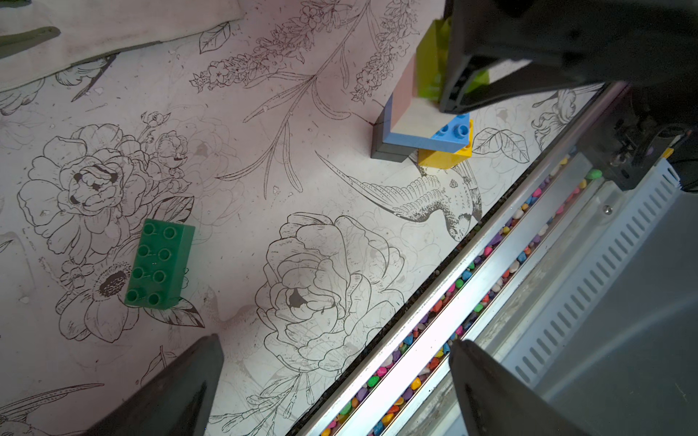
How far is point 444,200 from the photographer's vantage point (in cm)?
24.3

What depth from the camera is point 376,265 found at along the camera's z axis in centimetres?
22.8

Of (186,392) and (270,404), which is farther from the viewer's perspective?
(270,404)

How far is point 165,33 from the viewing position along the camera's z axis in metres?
0.226

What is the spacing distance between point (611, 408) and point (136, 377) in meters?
0.424

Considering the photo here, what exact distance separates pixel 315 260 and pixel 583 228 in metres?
0.276

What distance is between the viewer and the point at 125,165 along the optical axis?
21.5cm

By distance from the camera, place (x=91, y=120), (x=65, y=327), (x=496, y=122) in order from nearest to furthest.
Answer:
(x=65, y=327) → (x=91, y=120) → (x=496, y=122)

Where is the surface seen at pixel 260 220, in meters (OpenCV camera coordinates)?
(-0.070, 0.005, 0.221)

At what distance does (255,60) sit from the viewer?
23.8cm

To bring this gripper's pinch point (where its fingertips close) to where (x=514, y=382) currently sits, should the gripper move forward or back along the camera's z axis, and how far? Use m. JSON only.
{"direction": "back", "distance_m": 0.027}

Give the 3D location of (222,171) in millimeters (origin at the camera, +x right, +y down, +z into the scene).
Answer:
(-105, -37, 223)

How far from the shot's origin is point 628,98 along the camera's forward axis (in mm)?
268

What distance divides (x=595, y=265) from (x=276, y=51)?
1.241ft

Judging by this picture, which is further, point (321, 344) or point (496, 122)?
point (496, 122)

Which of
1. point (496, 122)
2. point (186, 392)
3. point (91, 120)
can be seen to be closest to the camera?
point (186, 392)

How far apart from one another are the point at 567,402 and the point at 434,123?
0.896 ft

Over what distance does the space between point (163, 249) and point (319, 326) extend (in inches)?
5.46

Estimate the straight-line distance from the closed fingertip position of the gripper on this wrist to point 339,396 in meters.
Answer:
0.150

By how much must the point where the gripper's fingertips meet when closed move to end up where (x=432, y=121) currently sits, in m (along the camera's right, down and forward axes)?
(0.062, -0.108, 0.067)

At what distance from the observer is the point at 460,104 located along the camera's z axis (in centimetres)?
13.4

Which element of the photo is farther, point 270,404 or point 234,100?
point 234,100

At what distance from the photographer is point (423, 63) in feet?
0.446

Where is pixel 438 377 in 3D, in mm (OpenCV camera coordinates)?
(90, 137, 220)

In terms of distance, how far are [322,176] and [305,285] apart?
0.311ft

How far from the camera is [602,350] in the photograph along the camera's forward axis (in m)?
0.236

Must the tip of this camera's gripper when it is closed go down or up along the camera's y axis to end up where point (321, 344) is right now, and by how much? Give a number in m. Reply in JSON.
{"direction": "down", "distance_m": 0.057}
